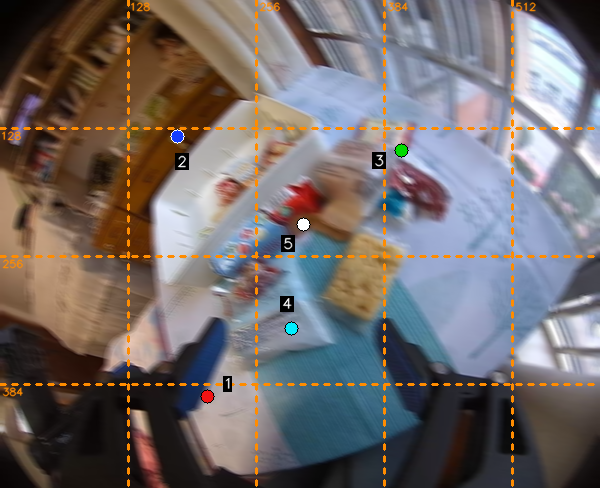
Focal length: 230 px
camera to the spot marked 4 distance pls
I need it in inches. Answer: 9.9 inches
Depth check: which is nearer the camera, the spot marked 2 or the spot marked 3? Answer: the spot marked 3
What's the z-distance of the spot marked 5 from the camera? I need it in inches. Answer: 11.4 inches
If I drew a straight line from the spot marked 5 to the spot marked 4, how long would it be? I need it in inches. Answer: 5.1 inches
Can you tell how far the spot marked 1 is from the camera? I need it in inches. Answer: 12.3 inches
